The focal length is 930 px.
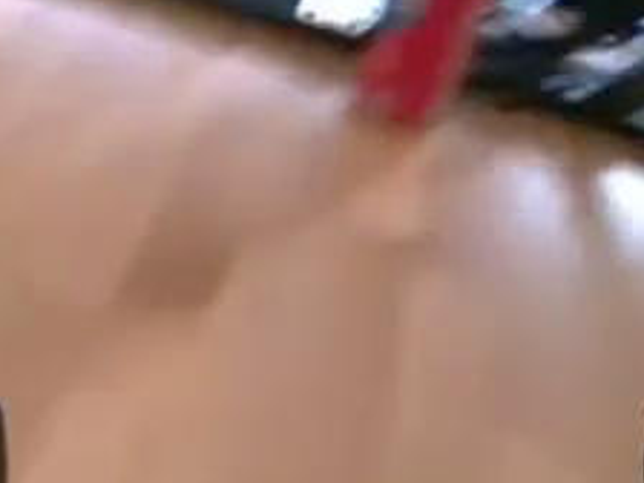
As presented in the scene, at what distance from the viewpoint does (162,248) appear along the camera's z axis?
18.45 inches

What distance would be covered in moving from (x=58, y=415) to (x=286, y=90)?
30.2 centimetres

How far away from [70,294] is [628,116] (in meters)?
0.43

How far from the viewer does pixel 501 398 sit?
455 mm

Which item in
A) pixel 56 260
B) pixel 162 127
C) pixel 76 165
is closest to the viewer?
pixel 56 260

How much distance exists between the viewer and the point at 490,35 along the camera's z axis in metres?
0.68

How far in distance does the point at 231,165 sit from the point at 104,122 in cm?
7.8

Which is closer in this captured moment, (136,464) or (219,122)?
(136,464)

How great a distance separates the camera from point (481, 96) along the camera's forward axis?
67.2cm

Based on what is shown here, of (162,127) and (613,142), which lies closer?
(162,127)

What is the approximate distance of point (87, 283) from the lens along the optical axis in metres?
0.44

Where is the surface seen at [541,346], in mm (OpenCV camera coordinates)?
(111, 55, 492)

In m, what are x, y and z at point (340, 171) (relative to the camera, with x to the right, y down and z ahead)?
(0.009, -0.041, 0.560)

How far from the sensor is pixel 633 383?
49.0 centimetres

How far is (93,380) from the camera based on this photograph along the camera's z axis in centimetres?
39.5

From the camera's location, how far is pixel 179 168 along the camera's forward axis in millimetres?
522

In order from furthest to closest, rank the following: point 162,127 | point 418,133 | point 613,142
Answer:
point 613,142, point 418,133, point 162,127

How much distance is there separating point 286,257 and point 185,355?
0.09 m

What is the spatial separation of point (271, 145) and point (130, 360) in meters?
0.20

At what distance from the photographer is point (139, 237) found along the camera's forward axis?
1.546 feet

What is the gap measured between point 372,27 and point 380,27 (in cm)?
8.0

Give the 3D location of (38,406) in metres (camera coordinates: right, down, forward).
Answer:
(-0.119, 0.069, 0.376)

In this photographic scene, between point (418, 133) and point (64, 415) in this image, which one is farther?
point (418, 133)
